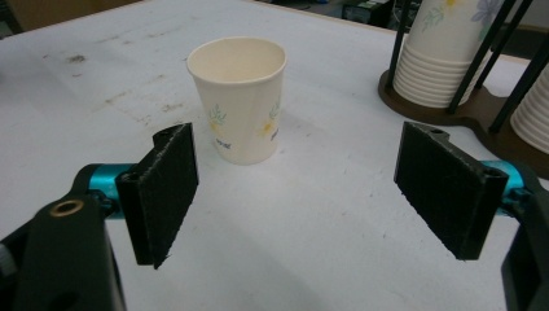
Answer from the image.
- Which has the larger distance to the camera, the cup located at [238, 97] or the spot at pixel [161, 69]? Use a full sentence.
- Comparing the cup located at [238, 97] with the spot at pixel [161, 69], the object at greater depth is the spot at pixel [161, 69].
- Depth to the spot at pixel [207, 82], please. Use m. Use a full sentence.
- The camera sees the spot at pixel [207, 82] at a depth of 0.173 metres.
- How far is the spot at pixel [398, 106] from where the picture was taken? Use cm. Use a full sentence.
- The spot at pixel [398, 106] appears at a camera distance of 27.4 centimetres.
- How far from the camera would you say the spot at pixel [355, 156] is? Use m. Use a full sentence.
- The spot at pixel [355, 156] is at a depth of 0.235 metres.
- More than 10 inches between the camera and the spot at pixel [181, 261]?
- No.
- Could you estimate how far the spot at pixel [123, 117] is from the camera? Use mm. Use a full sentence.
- Relative to the camera, the spot at pixel [123, 117] sits at a depth of 285 millimetres.
